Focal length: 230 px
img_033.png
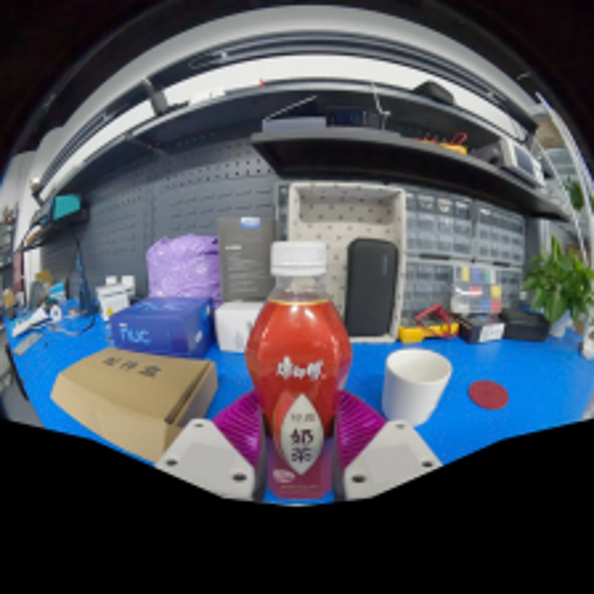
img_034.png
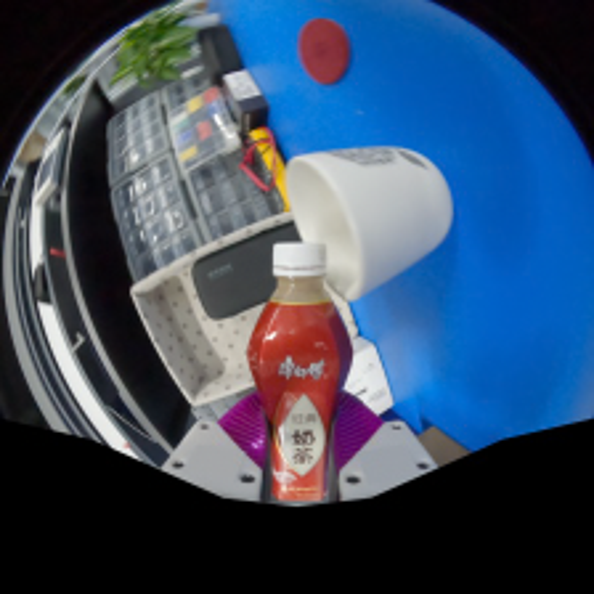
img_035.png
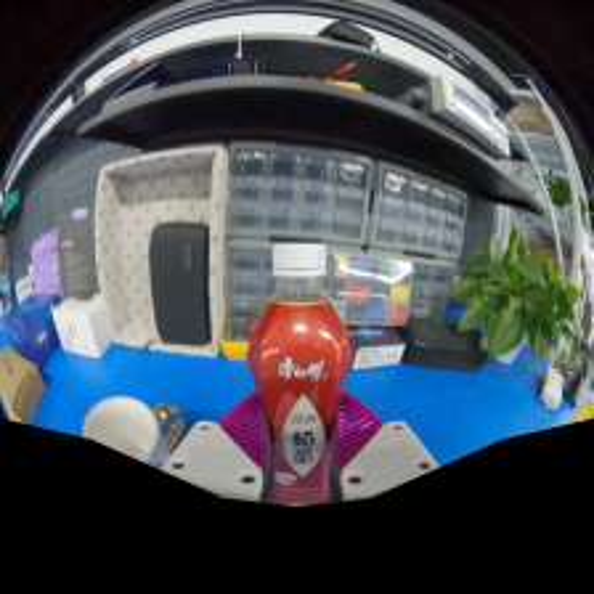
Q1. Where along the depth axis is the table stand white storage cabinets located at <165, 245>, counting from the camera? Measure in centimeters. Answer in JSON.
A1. {"answer_cm": 31.1}

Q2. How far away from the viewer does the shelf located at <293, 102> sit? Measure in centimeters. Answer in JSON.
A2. {"answer_cm": 26.4}

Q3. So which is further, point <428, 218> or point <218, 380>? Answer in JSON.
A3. {"answer": "point <428, 218>"}

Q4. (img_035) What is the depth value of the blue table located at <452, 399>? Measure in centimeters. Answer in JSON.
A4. {"answer_cm": 30.8}

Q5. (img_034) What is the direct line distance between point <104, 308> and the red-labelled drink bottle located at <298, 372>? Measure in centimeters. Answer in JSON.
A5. {"answer_cm": 45.4}

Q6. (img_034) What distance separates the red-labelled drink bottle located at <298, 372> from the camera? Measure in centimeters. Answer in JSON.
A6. {"answer_cm": 9.7}

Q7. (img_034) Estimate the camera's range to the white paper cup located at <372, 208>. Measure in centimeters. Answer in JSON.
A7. {"answer_cm": 9.1}

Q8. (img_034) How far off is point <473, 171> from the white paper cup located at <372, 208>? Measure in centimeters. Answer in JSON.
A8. {"answer_cm": 7.5}

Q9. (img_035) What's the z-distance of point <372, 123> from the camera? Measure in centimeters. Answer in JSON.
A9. {"answer_cm": 30.9}

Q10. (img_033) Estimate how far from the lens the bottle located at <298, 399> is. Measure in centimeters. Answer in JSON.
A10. {"answer_cm": 10.0}

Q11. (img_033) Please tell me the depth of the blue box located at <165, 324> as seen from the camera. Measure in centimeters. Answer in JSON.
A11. {"answer_cm": 36.1}

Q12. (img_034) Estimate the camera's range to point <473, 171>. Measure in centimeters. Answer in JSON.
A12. {"answer_cm": 8.6}

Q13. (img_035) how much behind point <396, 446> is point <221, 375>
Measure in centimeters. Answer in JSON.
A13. {"answer_cm": 27.6}

